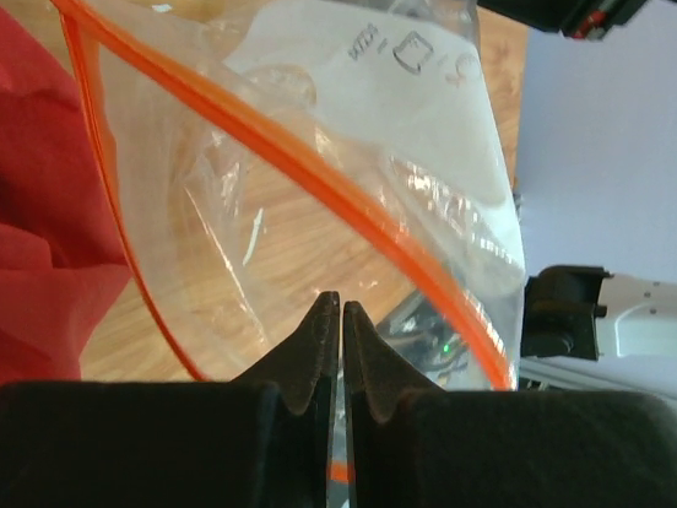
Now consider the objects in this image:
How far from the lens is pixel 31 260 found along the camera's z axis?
110 millimetres

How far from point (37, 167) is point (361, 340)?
0.093 m

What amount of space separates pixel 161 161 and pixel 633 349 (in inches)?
16.42

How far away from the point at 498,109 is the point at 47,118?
1.767 ft

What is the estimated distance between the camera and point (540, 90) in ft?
2.293

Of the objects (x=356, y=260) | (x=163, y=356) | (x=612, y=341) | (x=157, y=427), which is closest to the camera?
(x=157, y=427)

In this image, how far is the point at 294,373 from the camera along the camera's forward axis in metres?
0.087

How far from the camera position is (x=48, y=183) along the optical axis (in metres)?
0.125

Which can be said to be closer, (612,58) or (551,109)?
(612,58)

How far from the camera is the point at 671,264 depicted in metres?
0.688

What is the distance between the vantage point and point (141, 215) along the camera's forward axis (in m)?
0.181

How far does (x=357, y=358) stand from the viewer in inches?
3.75

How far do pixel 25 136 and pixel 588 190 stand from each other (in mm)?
752

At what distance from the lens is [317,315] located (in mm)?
125

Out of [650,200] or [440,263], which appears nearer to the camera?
[440,263]

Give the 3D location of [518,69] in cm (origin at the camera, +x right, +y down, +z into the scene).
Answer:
(23.4, -24.0, 61.5)

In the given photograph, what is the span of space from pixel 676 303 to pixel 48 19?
462 mm

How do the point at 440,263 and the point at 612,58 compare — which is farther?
the point at 612,58

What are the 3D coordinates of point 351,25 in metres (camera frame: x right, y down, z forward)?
(0.004, -0.076, 0.157)

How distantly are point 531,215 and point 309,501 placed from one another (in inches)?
30.61

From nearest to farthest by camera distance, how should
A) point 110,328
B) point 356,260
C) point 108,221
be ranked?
point 108,221 → point 110,328 → point 356,260

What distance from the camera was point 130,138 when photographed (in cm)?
16.6

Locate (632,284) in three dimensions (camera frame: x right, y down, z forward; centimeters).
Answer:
(26.3, 2.7, 42.3)
